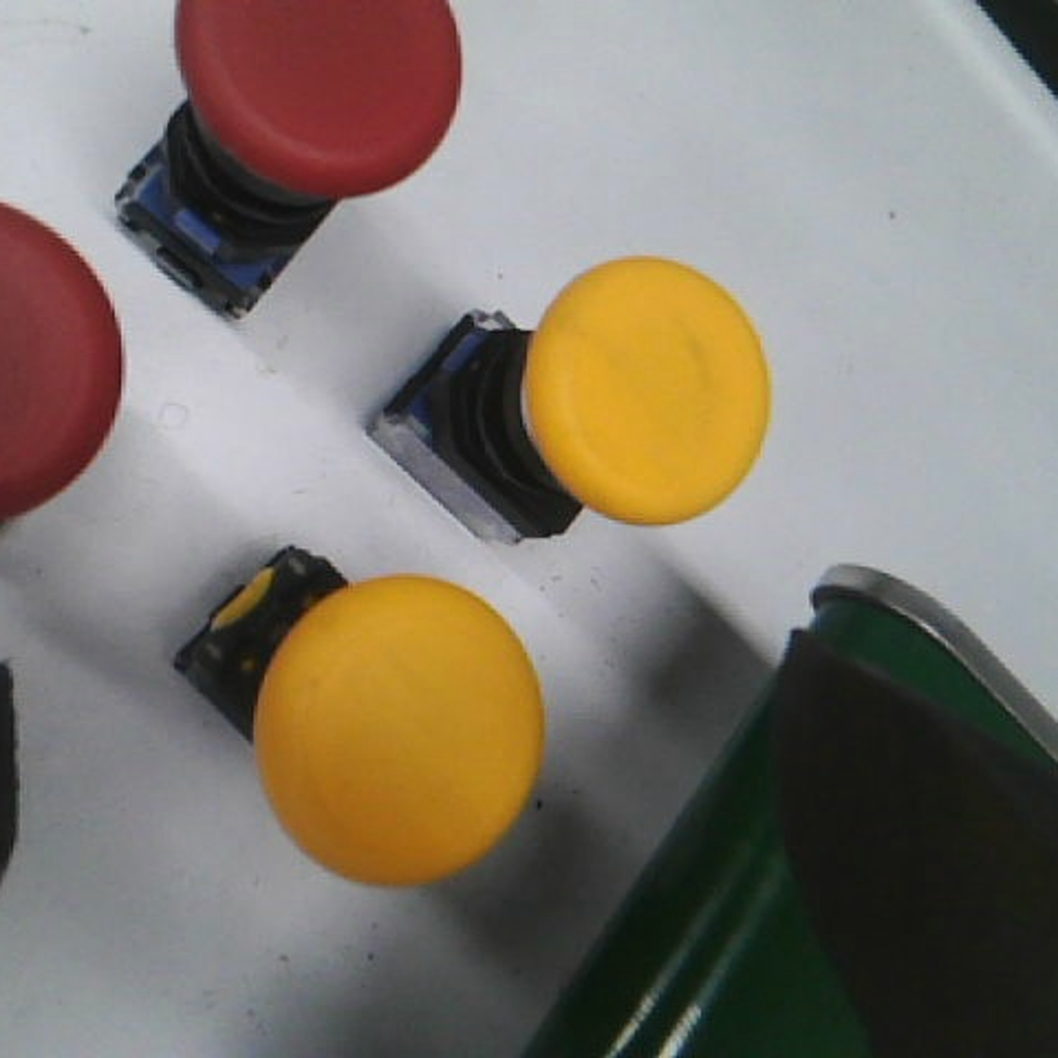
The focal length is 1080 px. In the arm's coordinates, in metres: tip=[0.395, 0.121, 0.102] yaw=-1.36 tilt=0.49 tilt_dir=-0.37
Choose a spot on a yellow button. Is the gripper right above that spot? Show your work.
Yellow button: pixel (400, 717)
Going straight down, the gripper lands at: (346, 756)
Gap right in the picture ≈ 0.007 m
Gap up in the picture ≈ 0.004 m
Picture right, in the arm's axes = (cos(yaw), sin(yaw)) = (cos(-1.36), sin(-1.36)) = (0.209, -0.978)
Picture up, in the arm's axes = (-sin(yaw), cos(yaw)) = (0.978, 0.209)
Move = gap right × picture right + gap up × picture up = 0.007 × (0.209, -0.978) + 0.004 × (0.978, 0.209) = (0.005, -0.006) m
New position = tip + move = (0.395, 0.121) + (0.005, -0.006) = (0.400, 0.115) m
Length of the move = √(0.005² + (-0.006)²) = 0.008 m
Lined up (within 0.02 m)? 0.008 < 0.02, so yes
